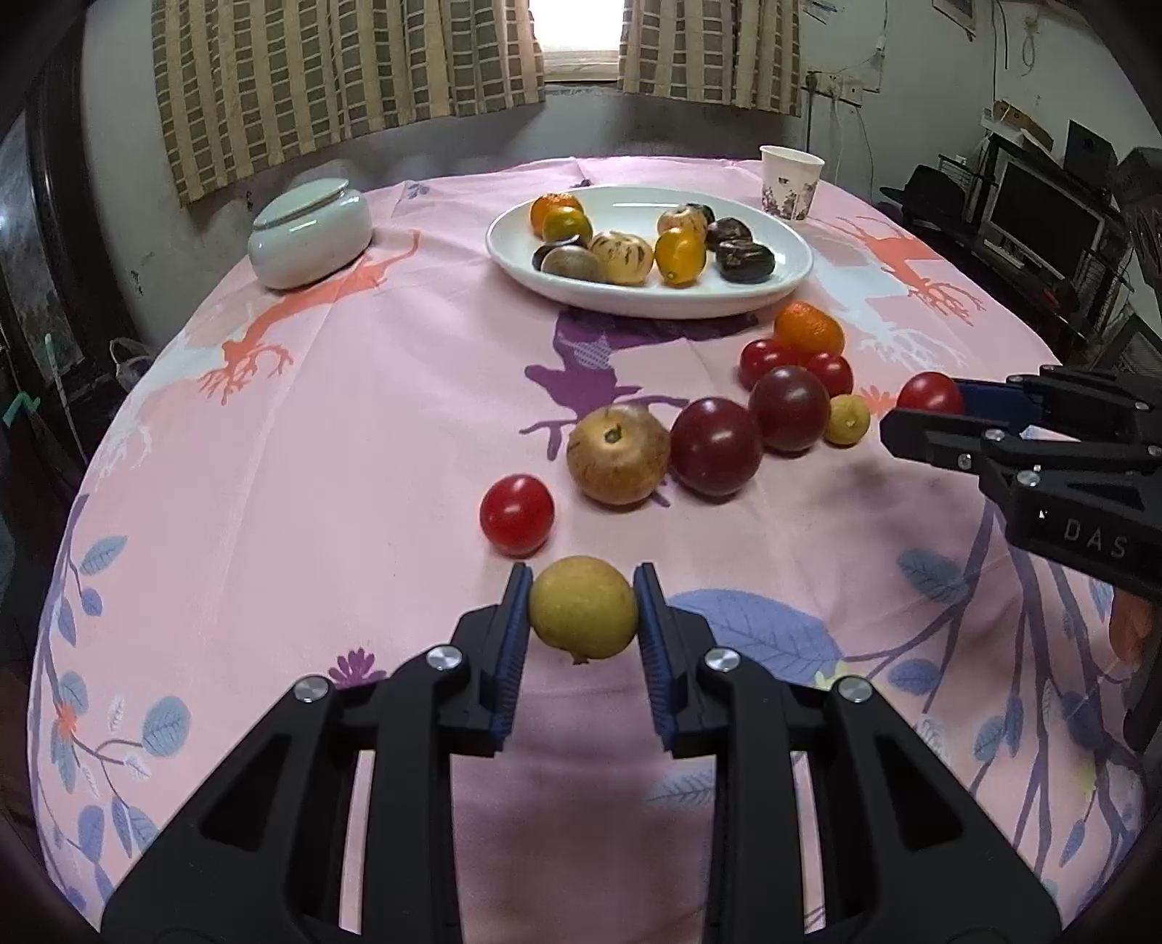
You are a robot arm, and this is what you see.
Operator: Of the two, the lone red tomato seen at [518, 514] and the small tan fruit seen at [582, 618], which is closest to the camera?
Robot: small tan fruit
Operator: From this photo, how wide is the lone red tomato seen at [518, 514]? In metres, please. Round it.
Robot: 0.03
